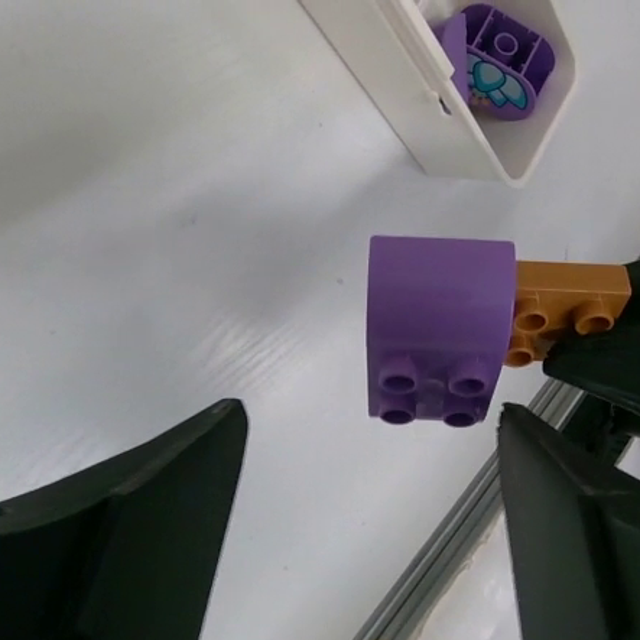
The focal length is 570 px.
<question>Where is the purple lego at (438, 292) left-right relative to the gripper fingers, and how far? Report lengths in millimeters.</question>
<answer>Just about 17 mm to the right.</answer>
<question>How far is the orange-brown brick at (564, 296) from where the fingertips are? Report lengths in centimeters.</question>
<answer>I'd put it at 5.9 cm.</answer>
